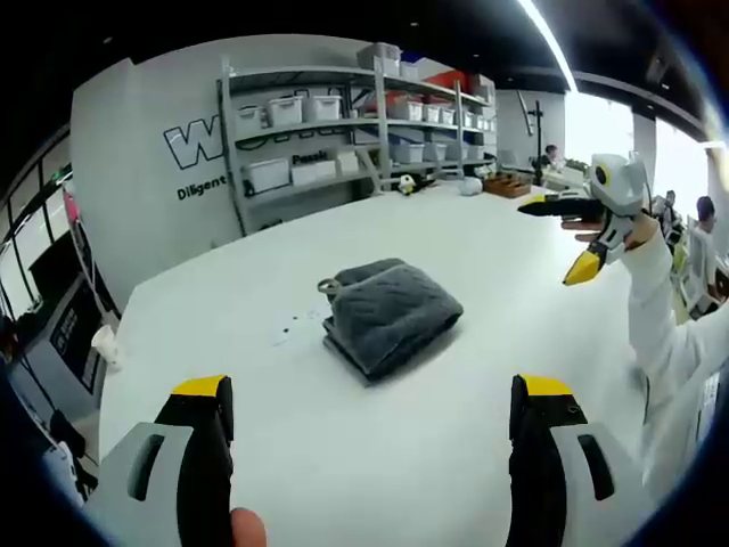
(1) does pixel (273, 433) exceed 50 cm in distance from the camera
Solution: no
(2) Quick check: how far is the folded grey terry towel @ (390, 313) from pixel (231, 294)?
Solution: 40.3 cm
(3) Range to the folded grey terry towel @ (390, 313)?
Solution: 30.3 cm
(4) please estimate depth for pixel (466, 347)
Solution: 33.2 cm
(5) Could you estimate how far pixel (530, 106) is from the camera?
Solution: 385.1 cm
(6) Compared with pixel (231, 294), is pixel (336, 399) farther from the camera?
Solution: no
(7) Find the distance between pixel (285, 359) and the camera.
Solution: 33.9 cm
